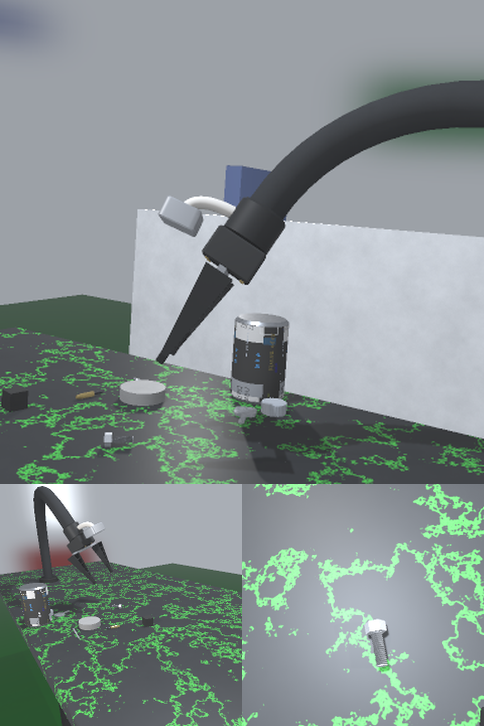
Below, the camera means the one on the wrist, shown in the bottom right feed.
In this picture, how far from the camera is the bolt near (378, 640)? Tell me briefly.
Somewhere near 8.9 inches.
Compare the depth of point (249, 578) and point (438, 696). Which is farther? Answer in a sentence.
Point (249, 578) is more distant.
From the camera, how far is point (243, 559)? Tell me briefly.
10.7 inches from the camera.
Estimate depth: point (468, 720). Answer in a sentence.
The camera is 8.4 inches from point (468, 720).
